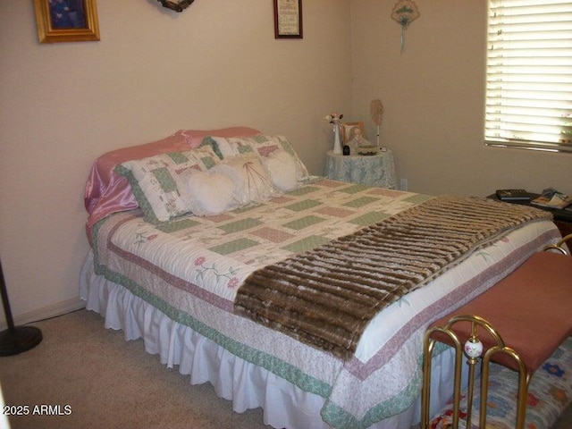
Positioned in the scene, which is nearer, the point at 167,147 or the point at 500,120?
the point at 167,147

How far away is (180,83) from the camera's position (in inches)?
133

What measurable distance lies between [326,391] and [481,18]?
3.06m

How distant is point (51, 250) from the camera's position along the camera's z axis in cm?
301

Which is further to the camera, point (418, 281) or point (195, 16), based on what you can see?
point (195, 16)

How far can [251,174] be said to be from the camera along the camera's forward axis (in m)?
3.10

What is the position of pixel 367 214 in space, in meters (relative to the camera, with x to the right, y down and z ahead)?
(0.44, 0.00, 2.77)

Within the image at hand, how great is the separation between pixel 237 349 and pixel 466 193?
2681 millimetres

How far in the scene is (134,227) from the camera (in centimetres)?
272

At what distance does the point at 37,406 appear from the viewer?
2279mm

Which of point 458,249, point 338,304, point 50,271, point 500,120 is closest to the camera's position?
point 338,304

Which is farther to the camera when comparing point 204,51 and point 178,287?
point 204,51

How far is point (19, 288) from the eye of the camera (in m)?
2.92

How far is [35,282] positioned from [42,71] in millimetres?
1194

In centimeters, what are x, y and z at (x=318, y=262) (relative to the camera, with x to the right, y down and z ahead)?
(13, 20, 212)

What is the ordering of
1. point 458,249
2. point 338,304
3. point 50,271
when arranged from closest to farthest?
1. point 338,304
2. point 458,249
3. point 50,271

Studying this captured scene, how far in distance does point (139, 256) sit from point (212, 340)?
0.65m

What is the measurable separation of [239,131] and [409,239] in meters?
1.68

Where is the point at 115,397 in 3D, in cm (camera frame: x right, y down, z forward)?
(-77, 82, 231)

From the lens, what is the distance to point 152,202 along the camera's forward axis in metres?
2.79

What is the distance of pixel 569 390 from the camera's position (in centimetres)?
200

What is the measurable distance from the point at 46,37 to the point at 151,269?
1403mm

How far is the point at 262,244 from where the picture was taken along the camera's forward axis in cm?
239
